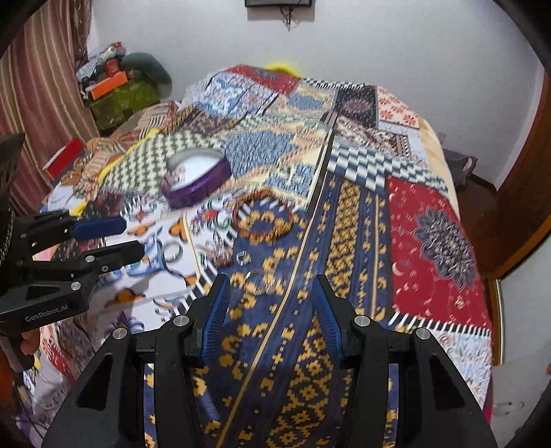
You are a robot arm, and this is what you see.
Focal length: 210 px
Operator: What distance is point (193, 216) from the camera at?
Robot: 210 millimetres
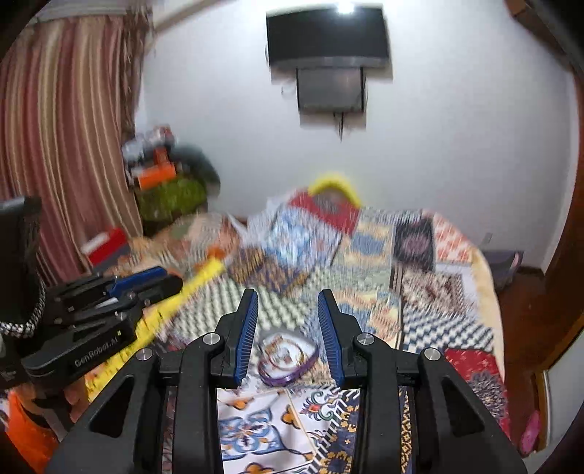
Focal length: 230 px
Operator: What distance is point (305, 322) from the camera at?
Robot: 395 millimetres
